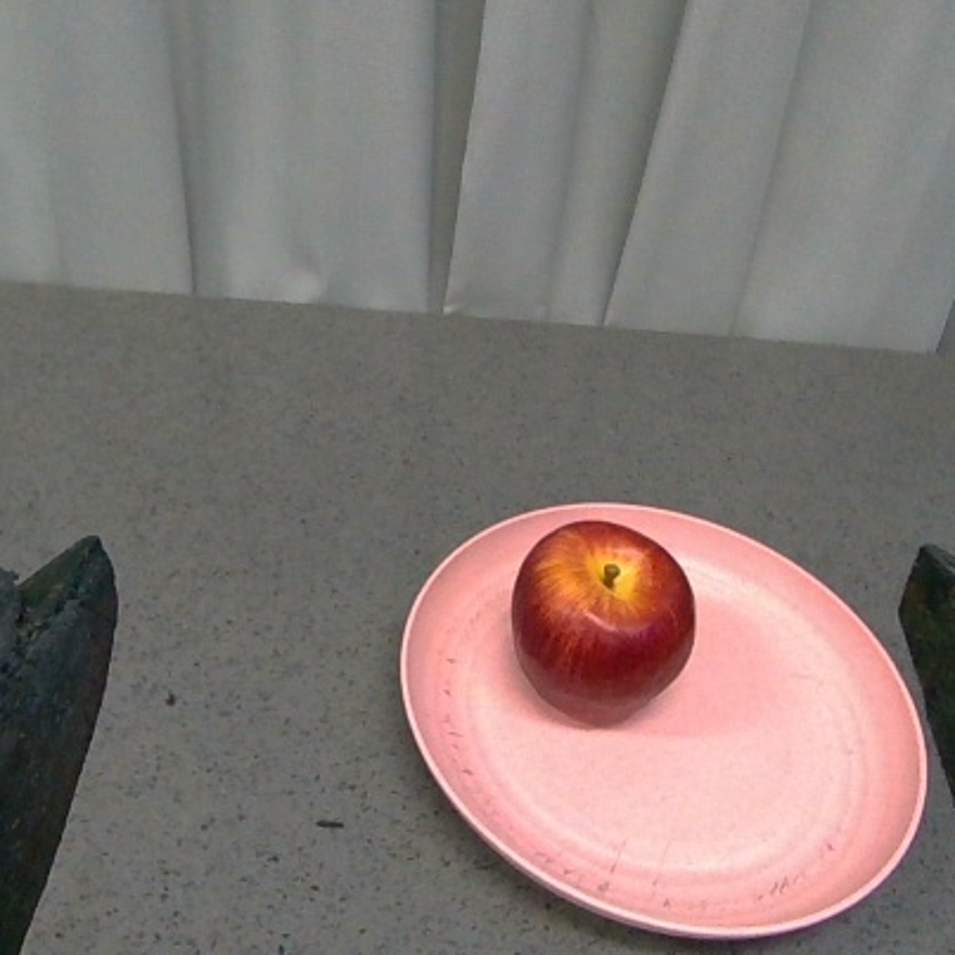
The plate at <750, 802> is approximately twenty-two centimetres in width.
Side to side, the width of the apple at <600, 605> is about eight centimetres.
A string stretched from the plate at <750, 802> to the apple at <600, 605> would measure ten centimetres.
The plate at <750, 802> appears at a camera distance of thirty-nine centimetres.
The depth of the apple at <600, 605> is thirty-nine centimetres.
